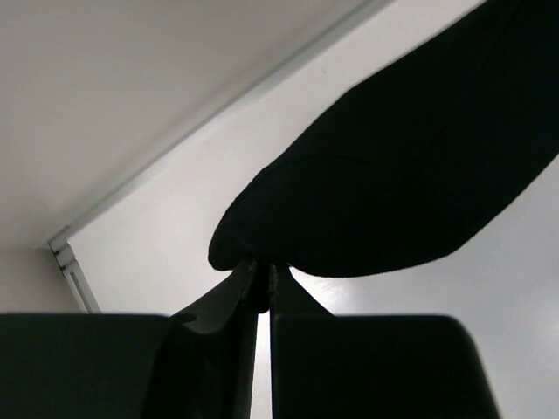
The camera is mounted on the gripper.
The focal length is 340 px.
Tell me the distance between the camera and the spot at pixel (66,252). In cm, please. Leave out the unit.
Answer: 57.3
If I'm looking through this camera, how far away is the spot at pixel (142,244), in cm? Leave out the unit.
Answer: 52.9
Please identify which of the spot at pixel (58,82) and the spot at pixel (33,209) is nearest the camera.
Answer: spot at pixel (58,82)
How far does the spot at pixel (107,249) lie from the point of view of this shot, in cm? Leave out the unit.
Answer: 54.2
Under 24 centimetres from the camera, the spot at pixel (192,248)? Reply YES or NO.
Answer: NO
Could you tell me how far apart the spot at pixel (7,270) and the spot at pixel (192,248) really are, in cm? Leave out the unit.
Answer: 28.2
